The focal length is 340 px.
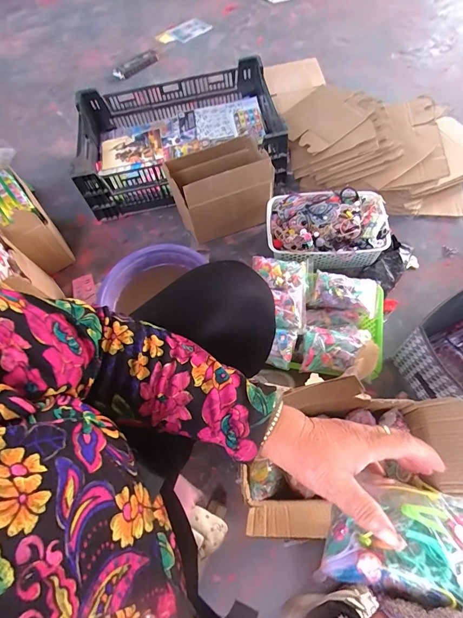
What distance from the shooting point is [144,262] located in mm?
905

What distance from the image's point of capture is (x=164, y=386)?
31.9 cm

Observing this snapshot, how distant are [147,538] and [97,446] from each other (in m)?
0.074

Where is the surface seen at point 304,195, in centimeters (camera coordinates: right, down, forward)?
(19.3, -29.8, 90.4)

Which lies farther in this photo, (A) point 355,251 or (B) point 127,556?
(A) point 355,251

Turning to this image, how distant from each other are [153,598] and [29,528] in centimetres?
9.9

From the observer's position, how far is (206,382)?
31.8 cm

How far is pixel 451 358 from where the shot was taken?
2.392 feet

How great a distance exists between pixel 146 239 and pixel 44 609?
961mm

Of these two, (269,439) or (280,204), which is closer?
(269,439)

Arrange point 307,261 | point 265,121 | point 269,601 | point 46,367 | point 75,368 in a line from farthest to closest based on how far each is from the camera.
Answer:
point 265,121, point 307,261, point 269,601, point 75,368, point 46,367

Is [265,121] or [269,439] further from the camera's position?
[265,121]

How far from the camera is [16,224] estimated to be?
2.891 feet

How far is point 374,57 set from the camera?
1.366m

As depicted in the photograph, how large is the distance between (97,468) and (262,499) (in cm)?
43.3

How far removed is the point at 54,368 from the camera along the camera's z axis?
0.822ft

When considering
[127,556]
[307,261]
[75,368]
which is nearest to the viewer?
[127,556]

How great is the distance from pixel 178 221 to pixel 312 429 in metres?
0.879

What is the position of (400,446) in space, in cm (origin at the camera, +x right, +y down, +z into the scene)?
(14.3, 11.6, 29.2)

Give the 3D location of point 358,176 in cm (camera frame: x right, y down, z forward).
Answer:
(36.1, -37.5, 97.5)

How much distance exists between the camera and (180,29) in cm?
149.3

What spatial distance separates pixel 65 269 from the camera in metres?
1.026

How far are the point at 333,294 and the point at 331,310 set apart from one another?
4.0 centimetres
